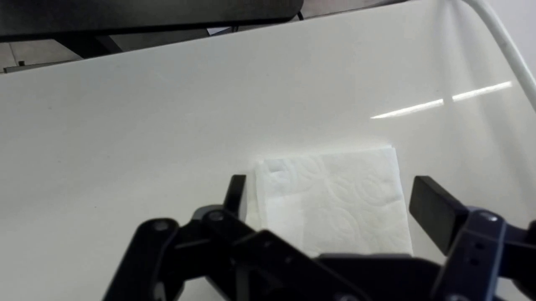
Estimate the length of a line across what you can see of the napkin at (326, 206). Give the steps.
True size ≈ 12.7 cm
Edges: (258, 214), (404, 199)
Apparent size = √((404 − 258)² + (214 − 199)²) = 147 px
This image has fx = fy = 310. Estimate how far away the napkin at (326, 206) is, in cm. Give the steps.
Depth = focal length × true size / apparent size = 310 × 12.7 / 147 = 26.8 cm
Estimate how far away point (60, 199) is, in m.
0.208
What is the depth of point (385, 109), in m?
0.264
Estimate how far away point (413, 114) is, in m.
0.271
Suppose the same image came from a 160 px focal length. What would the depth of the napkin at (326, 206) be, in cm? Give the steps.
Depth = focal length × true size / apparent size = 160 × 12.7 / 147 = 13.8 cm
